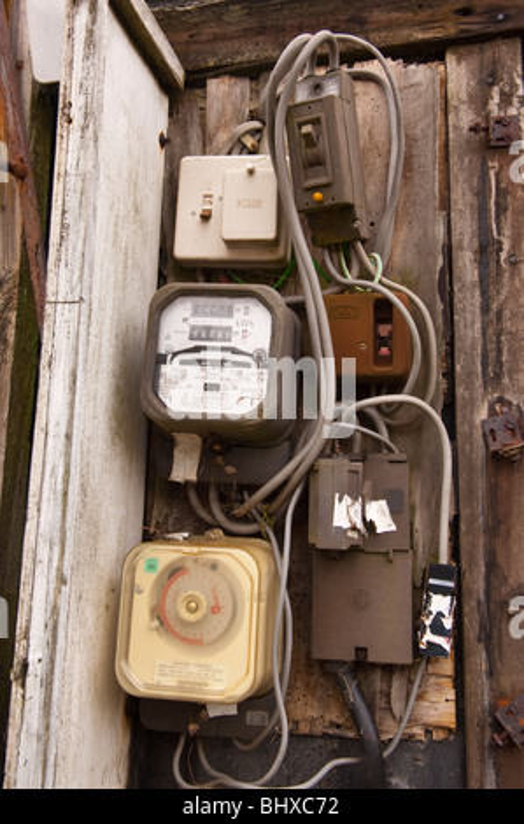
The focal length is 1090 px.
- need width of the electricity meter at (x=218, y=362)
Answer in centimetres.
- 14.0 cm.
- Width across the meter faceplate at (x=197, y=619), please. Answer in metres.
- 0.149 m.
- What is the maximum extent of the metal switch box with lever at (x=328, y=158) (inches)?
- 6.2 in.
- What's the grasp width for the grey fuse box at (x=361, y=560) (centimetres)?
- 9.0 cm.
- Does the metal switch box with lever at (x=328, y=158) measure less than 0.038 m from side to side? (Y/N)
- N.
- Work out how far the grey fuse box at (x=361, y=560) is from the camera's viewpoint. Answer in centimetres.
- 100.6 cm.
